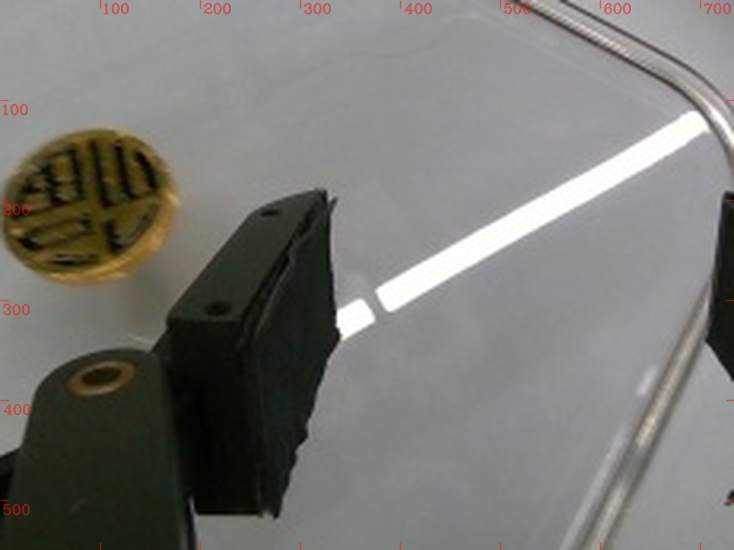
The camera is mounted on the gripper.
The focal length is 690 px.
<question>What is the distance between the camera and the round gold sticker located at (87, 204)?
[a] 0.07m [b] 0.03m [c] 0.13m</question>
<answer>[c]</answer>
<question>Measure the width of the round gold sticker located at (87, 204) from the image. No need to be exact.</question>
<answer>0.03m.</answer>
